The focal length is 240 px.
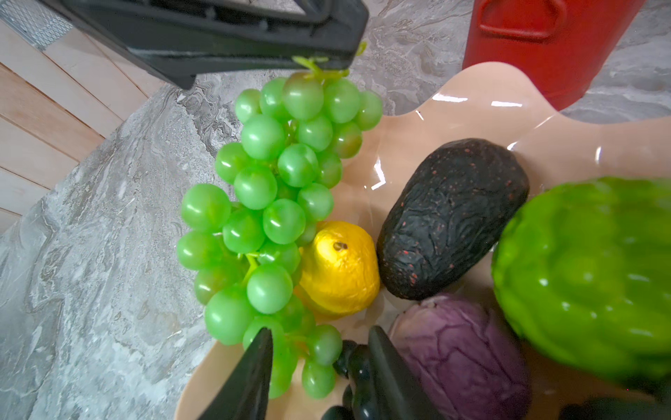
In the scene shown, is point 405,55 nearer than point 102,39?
No

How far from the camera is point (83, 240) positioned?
1.032ft

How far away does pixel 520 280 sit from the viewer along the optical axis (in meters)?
0.082

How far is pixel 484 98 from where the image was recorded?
0.138m

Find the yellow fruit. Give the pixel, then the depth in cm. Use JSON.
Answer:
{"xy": [337, 268], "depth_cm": 11.5}

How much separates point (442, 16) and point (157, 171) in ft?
1.359

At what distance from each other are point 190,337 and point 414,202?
0.202 meters

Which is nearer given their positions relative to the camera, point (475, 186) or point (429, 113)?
point (475, 186)

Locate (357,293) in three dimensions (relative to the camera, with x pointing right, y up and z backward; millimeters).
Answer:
(19, -41, -117)

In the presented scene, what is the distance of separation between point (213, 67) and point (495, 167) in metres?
0.129

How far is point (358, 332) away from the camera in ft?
0.469

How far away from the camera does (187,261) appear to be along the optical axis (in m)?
0.106

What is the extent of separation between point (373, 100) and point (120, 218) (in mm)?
351

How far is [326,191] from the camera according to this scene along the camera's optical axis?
0.372ft

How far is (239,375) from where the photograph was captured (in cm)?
6.7

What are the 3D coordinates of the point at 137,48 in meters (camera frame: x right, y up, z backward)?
(-0.058, 0.048, -0.076)

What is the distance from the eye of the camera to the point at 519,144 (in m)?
0.136

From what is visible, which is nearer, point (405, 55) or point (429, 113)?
point (429, 113)
